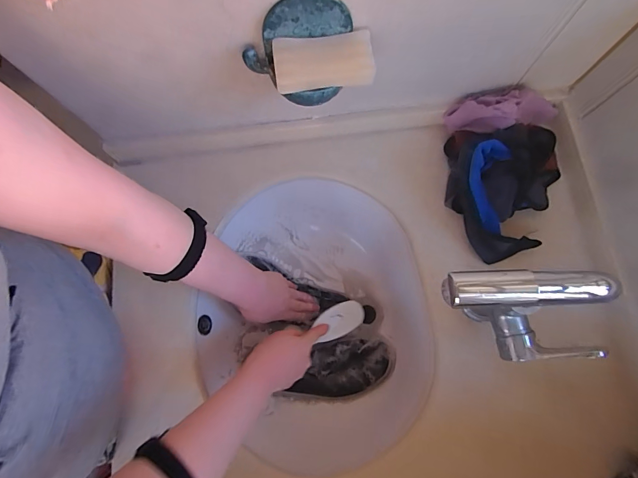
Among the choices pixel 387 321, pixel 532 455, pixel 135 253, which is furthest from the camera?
pixel 387 321

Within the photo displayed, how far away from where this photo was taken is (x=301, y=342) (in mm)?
523

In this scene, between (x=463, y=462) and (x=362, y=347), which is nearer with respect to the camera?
(x=463, y=462)

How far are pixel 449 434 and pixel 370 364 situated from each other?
6.30 inches

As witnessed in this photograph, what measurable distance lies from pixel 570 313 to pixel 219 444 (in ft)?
1.609

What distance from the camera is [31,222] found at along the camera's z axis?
0.282 meters

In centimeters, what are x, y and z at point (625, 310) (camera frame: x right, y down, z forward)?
(39.7, 9.4, 47.0)

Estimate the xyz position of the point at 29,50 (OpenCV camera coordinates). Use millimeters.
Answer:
(-291, -189, 360)

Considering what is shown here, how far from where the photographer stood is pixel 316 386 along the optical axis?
61.8 centimetres

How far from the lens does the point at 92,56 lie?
378mm

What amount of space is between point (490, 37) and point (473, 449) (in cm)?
54.2

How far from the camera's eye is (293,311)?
0.620 m

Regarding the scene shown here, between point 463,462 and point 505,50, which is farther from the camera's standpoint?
point 463,462

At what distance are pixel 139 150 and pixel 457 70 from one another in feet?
1.526

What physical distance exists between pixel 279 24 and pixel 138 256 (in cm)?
27.0

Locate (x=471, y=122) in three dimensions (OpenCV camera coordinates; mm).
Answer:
(215, -165, 511)

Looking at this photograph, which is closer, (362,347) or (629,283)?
(629,283)

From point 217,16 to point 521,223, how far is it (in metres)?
0.486

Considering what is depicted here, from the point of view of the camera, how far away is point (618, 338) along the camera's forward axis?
0.475 meters

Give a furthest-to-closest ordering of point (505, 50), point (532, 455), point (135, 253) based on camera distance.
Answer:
point (532, 455) → point (505, 50) → point (135, 253)

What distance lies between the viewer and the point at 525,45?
437mm

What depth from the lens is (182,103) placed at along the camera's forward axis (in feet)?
1.523

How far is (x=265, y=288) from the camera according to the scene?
0.503 metres
